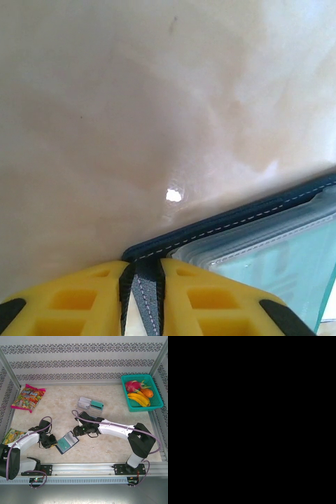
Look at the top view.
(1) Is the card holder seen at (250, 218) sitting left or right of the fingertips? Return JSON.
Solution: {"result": "right"}
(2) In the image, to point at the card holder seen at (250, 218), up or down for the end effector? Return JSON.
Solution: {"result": "up"}
